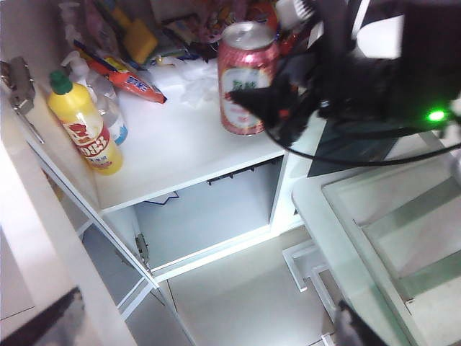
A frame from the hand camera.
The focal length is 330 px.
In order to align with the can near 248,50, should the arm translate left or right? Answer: I'd say right.
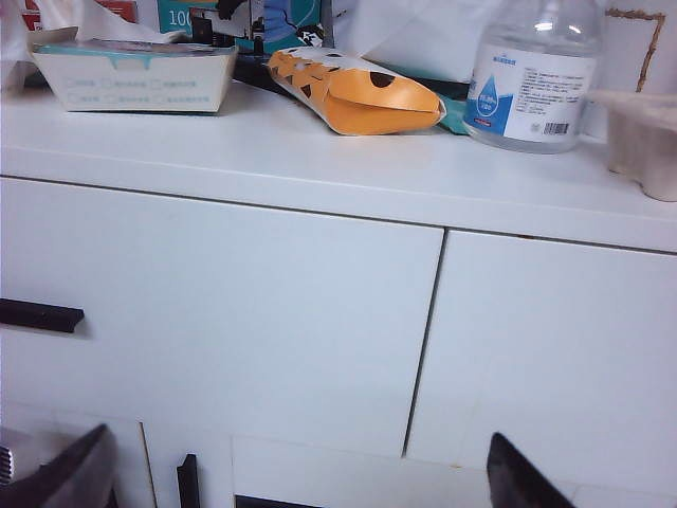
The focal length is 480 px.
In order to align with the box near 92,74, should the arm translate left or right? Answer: I'd say left.
